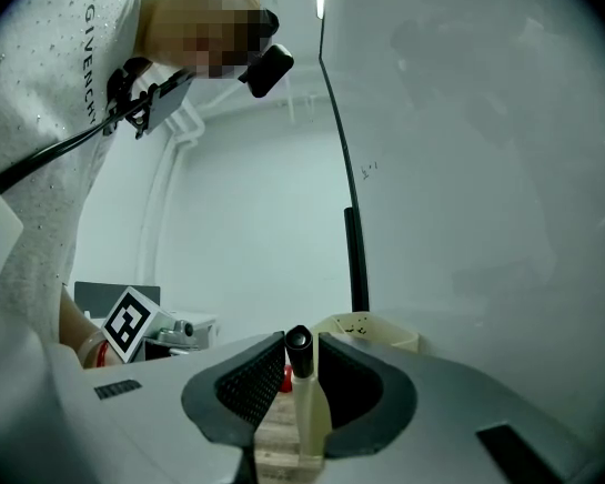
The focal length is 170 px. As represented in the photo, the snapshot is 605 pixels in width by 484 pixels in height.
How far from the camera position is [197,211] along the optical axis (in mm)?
1754

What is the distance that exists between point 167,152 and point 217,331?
2197 millimetres

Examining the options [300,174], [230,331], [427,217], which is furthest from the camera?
[300,174]

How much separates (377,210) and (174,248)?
7.123 ft

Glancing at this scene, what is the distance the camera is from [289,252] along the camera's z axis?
1631 millimetres

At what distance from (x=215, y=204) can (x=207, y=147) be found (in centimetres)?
98.9

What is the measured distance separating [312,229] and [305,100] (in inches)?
70.90

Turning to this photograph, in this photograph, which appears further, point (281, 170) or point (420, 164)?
point (281, 170)

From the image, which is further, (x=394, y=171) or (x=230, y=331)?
(x=230, y=331)

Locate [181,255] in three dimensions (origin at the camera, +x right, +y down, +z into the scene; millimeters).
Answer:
(-1375, 155, 1650)

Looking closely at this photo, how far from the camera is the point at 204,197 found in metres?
1.792

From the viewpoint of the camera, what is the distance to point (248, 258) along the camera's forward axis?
1631 millimetres

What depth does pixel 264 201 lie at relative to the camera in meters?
1.748

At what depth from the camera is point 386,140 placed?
15.6 cm

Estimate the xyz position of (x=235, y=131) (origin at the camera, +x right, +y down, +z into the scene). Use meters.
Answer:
(-0.916, -1.549, 2.004)

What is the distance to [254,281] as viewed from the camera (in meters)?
1.584

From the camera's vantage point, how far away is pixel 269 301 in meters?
1.546
